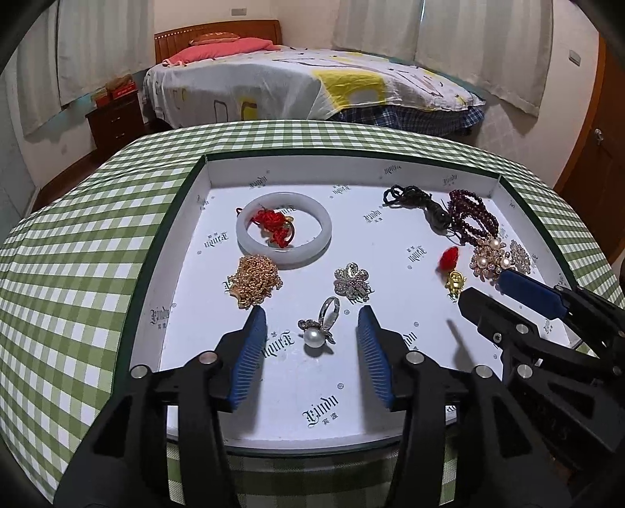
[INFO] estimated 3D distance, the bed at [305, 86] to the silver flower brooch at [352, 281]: 42 centimeters
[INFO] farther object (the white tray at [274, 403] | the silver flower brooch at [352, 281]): the silver flower brooch
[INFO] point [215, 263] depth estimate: 16 centimeters
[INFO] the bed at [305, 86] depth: 39 centimeters
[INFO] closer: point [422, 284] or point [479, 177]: point [422, 284]
